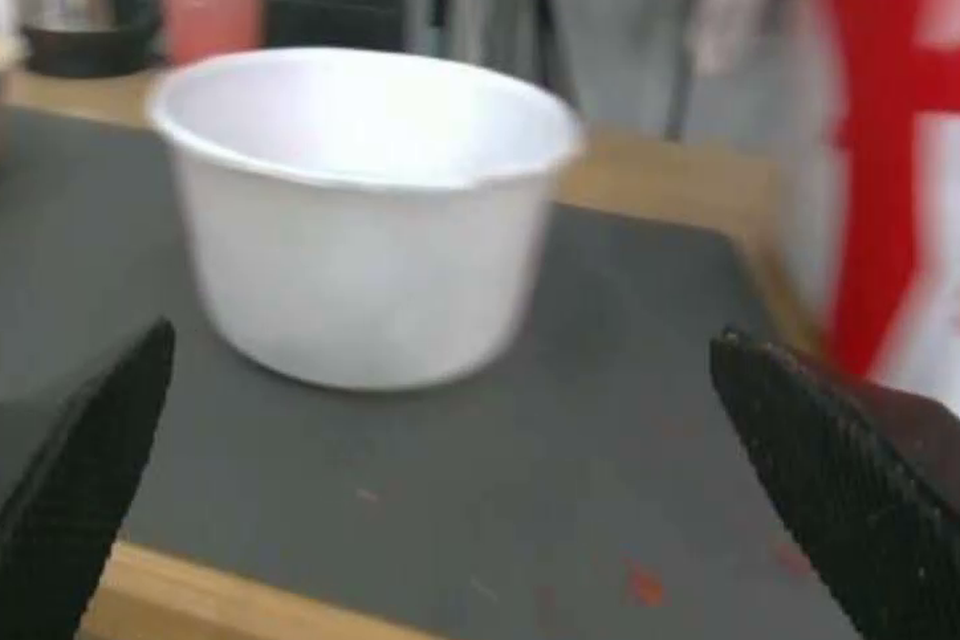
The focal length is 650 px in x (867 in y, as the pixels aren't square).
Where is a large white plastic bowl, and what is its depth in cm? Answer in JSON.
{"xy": [366, 191], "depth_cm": 26.4}
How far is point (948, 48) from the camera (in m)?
0.26
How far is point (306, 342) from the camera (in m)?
0.31
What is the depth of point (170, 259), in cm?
42.2
